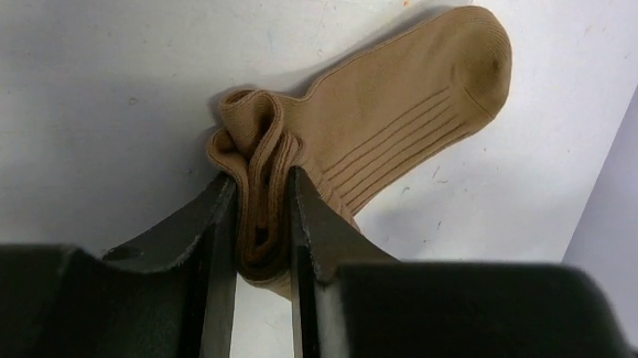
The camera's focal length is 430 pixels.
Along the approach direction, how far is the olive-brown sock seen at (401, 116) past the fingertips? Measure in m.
0.05m
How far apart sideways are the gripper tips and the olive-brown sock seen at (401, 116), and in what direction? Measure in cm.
6cm right
